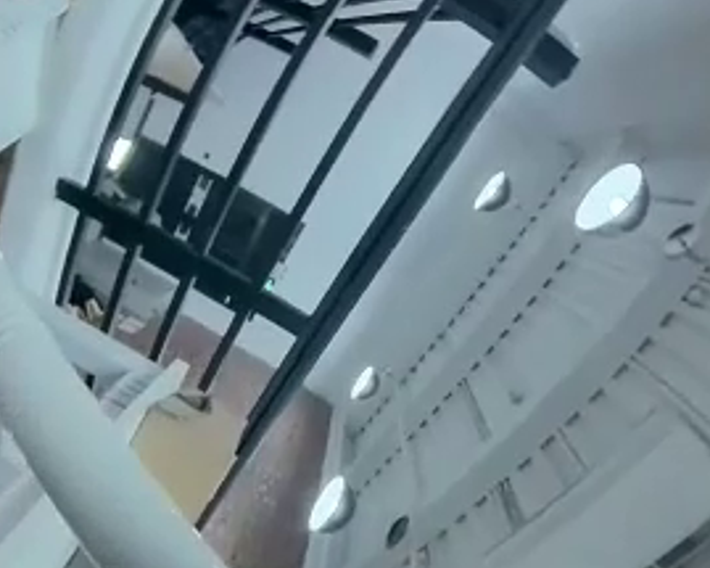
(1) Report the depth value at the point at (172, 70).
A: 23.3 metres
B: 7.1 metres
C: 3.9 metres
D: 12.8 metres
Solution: C
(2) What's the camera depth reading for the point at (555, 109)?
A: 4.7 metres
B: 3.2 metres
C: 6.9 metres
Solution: A
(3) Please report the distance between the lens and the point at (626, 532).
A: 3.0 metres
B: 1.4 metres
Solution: B
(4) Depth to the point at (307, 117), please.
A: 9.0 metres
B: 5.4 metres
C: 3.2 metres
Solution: B
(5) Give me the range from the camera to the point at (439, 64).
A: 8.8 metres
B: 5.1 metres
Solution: B
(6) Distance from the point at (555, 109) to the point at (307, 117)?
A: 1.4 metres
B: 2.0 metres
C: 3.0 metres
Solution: C
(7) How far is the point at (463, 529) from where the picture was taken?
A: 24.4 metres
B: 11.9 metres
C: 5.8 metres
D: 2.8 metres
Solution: D
